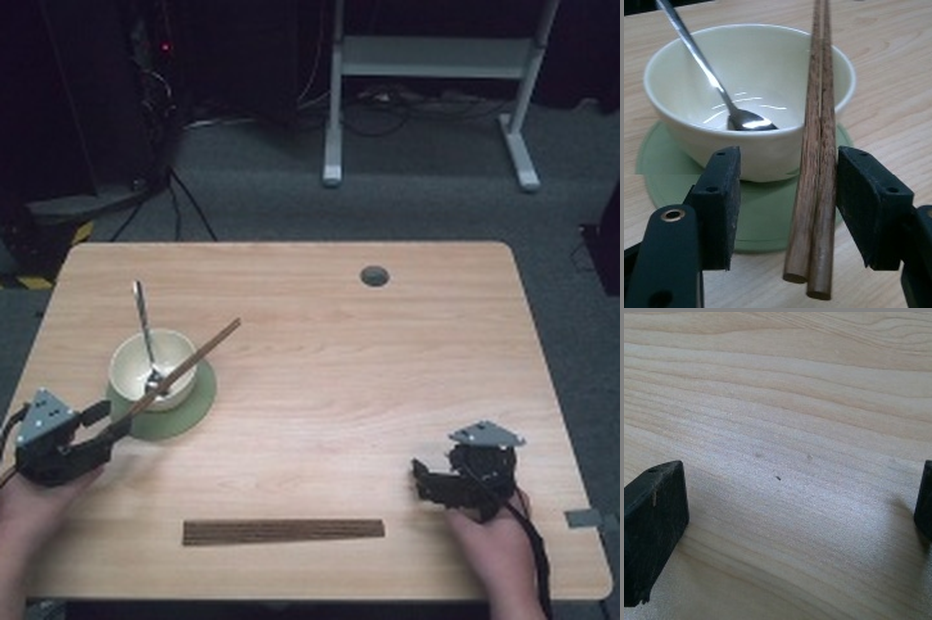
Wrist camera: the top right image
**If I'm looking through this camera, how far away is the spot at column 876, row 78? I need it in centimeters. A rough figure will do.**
Maybe 29 centimeters.

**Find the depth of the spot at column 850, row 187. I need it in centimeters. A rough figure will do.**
It's 9 centimeters away.

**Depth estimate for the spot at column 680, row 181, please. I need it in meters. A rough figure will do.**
It's about 0.18 meters away.

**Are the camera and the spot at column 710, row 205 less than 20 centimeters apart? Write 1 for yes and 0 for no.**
1

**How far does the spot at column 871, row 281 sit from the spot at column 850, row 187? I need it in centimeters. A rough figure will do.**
My estimate is 9 centimeters.

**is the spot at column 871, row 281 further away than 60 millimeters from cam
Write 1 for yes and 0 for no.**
1

